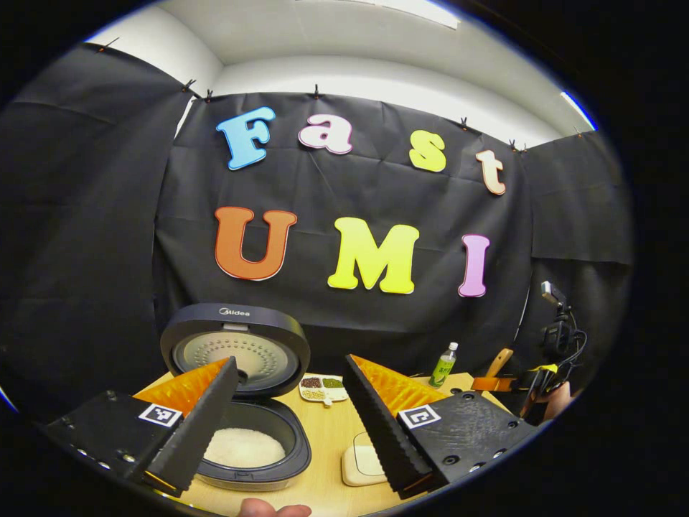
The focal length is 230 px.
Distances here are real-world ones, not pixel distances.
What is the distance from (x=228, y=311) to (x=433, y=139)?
1.10 metres

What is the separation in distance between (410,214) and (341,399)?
785 millimetres

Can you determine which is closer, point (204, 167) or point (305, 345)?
point (305, 345)

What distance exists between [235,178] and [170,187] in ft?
0.93

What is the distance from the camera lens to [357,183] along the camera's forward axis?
84.8 centimetres

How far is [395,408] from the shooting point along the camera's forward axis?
80mm

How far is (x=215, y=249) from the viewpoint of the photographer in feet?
2.48

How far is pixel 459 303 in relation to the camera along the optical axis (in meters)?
0.86

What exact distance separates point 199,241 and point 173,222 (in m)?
0.15

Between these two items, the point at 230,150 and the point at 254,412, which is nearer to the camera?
the point at 254,412

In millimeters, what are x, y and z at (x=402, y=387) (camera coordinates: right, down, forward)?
(34, 75, 100)

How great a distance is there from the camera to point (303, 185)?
819 mm

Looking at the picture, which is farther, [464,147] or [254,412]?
[464,147]

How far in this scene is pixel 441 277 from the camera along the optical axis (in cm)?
88.3

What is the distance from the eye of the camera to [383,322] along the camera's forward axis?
0.87 meters

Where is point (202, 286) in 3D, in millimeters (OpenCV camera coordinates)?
(-531, 120, 741)

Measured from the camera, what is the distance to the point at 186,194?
711 millimetres
